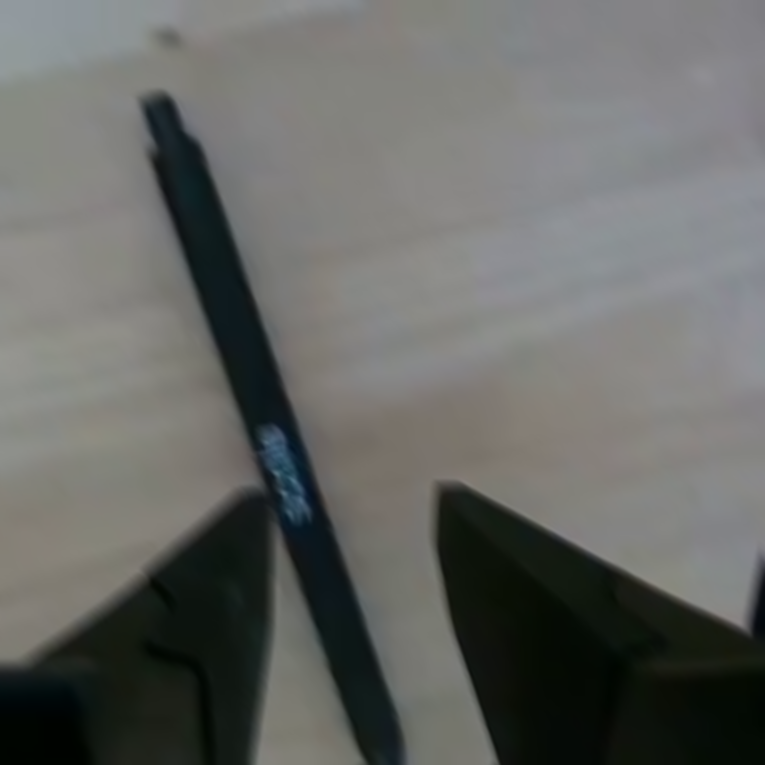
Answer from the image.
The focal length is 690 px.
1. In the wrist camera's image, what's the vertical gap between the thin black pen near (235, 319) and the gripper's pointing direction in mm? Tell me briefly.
Just 23 mm up.
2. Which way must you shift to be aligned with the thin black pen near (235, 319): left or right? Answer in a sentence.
I'm going with left.
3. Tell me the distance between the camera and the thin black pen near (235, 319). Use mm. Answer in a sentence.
It's 133 mm away.
